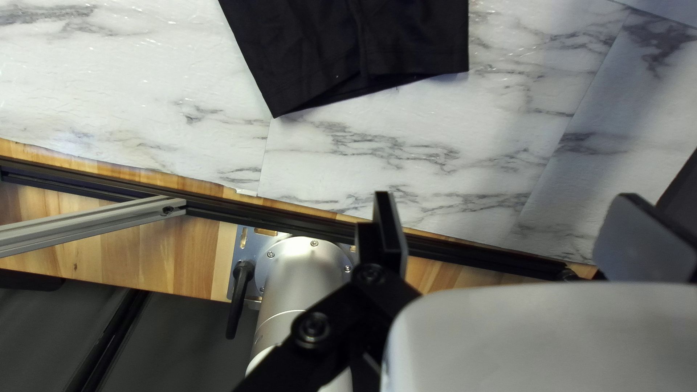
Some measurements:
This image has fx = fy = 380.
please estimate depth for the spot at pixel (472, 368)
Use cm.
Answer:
Roughly 7 cm
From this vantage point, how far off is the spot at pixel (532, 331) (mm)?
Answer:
Roughly 70 mm
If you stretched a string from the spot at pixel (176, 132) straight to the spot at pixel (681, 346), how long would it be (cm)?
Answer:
Roughly 41 cm
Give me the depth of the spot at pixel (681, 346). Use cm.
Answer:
Roughly 7 cm
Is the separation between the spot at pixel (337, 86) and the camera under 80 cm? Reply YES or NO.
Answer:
YES
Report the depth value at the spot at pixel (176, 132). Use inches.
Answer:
Roughly 16 in
